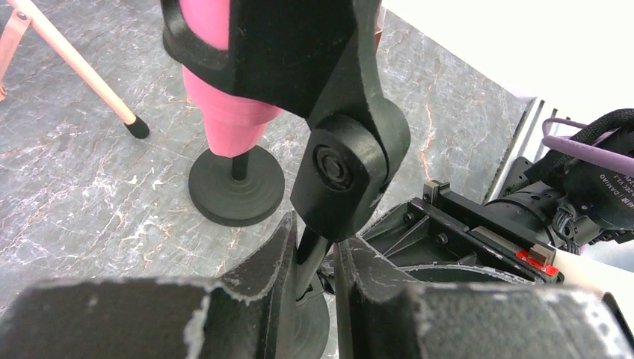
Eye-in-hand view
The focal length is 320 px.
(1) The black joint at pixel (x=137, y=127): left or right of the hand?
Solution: Left
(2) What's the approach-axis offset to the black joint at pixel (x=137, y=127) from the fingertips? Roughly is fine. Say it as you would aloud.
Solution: Twenty centimetres
